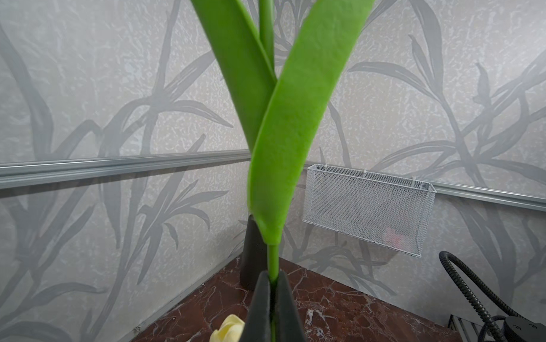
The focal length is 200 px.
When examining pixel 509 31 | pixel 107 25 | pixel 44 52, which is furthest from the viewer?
pixel 509 31

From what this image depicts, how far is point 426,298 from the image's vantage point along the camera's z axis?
63.7 centimetres

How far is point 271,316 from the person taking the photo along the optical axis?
72 millimetres

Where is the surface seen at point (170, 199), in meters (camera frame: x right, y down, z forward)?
(-0.282, 0.073, 0.552)

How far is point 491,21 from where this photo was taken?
499mm

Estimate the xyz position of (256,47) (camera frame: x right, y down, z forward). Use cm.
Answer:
(-0.6, -3.8, 6.5)

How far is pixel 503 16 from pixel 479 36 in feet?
0.17

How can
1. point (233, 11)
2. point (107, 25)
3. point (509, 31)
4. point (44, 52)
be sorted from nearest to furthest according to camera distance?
point (233, 11) < point (44, 52) < point (107, 25) < point (509, 31)

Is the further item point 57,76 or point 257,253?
point 257,253

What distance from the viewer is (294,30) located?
0.74 metres

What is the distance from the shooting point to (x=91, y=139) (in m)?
0.38

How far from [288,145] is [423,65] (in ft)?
2.37

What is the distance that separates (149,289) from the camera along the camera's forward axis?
53.5 cm

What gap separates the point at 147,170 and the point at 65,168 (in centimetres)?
15.9

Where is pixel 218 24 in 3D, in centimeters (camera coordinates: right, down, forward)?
(-1.8, -4.4, 6.3)

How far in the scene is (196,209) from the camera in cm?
64.0

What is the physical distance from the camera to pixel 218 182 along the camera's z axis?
70.8 centimetres

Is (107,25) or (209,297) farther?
(209,297)

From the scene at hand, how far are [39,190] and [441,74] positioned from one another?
0.94 m

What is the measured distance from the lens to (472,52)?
0.52 meters

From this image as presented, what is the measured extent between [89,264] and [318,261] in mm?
700

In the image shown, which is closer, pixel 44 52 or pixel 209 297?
pixel 44 52

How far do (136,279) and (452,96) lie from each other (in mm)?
954
